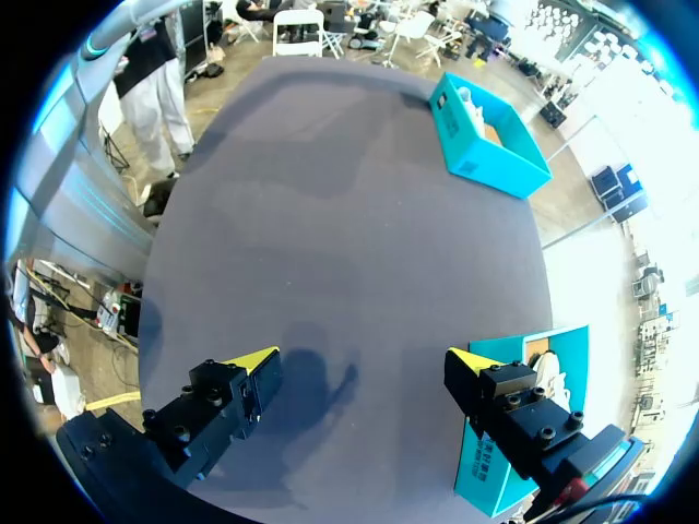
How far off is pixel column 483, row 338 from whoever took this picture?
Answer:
Pixel column 483, row 338 sits about 414mm away.
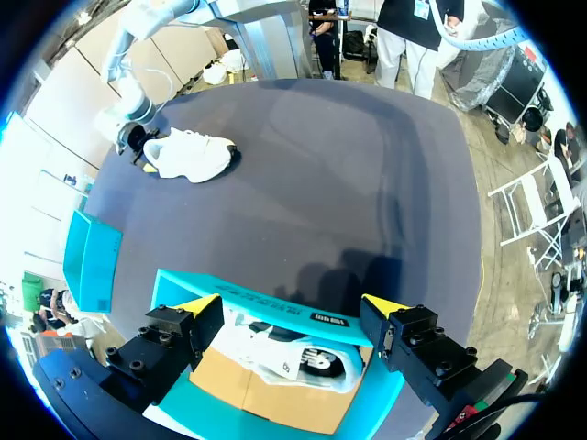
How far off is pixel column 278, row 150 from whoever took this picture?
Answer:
Pixel column 278, row 150 sits about 432mm away.
